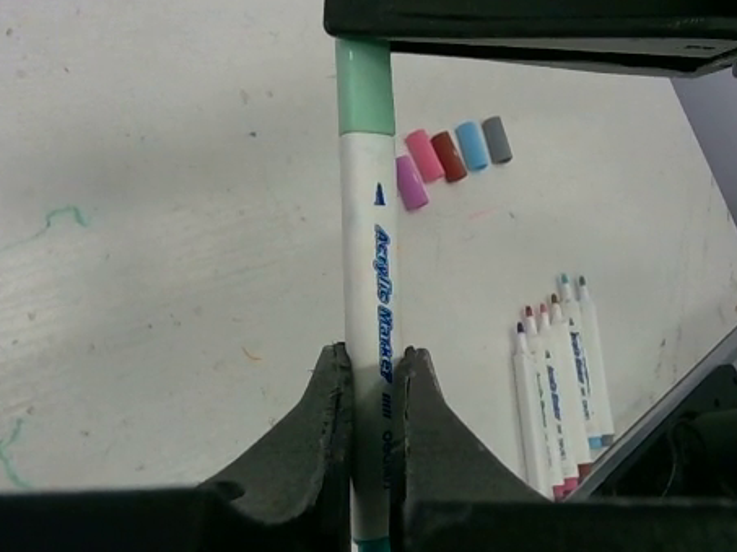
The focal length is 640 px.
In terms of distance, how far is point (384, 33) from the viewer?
0.413 ft

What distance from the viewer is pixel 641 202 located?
0.50 m

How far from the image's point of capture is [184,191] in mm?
294

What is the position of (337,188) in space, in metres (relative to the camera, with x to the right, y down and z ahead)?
(-0.016, -0.047, 0.339)

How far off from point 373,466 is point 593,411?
0.34 m

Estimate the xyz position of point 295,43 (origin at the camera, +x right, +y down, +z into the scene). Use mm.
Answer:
(-40, -128, 351)

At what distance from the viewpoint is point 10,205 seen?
0.835ft

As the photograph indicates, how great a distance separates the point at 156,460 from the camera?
0.844ft

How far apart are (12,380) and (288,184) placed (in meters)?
0.15

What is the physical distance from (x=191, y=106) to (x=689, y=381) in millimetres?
400

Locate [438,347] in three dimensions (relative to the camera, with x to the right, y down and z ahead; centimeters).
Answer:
(3.9, 3.9, 34.7)

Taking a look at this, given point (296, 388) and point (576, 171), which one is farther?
point (576, 171)

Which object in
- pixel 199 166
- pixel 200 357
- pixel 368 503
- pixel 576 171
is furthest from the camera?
pixel 576 171

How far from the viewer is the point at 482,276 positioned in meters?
0.38

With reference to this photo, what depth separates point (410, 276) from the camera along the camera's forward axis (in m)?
0.35

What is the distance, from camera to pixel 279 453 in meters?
0.09

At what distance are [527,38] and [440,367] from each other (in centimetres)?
24.7

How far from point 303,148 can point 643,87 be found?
1.248 feet

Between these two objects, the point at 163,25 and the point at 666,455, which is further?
the point at 666,455

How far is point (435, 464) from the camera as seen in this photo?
83 mm

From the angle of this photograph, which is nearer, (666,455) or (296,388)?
(296,388)

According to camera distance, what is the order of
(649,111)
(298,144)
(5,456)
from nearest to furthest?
(5,456) → (298,144) → (649,111)

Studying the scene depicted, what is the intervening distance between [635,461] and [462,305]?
15.8cm
